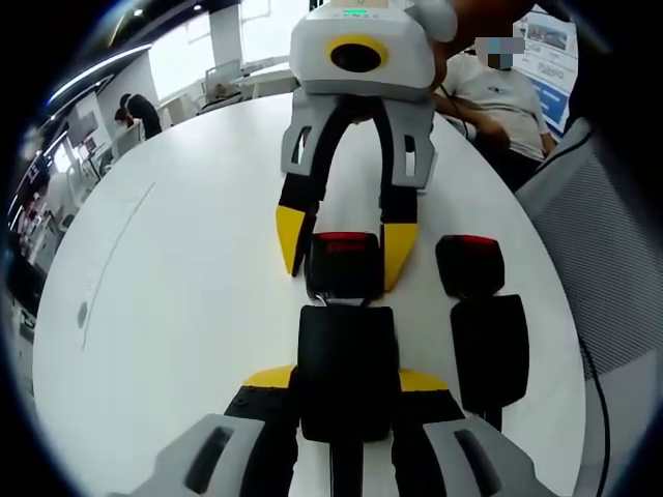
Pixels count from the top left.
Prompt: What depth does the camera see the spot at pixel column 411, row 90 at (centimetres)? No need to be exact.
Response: roughly 9cm

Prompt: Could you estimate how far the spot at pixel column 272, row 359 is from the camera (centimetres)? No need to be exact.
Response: roughly 13cm

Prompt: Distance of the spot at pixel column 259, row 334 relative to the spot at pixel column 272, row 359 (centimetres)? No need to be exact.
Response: roughly 2cm

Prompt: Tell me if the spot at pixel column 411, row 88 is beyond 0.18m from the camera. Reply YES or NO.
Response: NO

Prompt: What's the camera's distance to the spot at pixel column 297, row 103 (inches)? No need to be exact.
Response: roughly 5in

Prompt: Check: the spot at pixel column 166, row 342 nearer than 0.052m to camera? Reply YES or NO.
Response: NO

